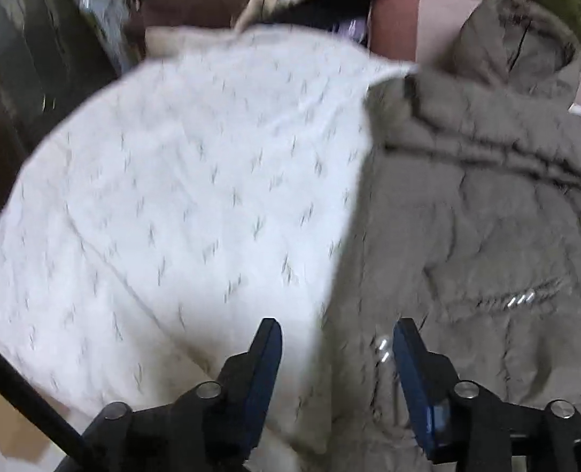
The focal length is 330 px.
The spot at 314,159 is less than 300 mm from camera, true?
Answer:
no
The spot at 60,187 is less than 200 mm from camera, true?
Answer:
no
The spot at 159,137 is less than 1000 mm from camera, true?
Answer:
yes
The spot at 442,227 is less than 100 mm from camera, true?
Answer:
no
The spot at 454,226 is less than 120 mm from camera, true?
Answer:
no
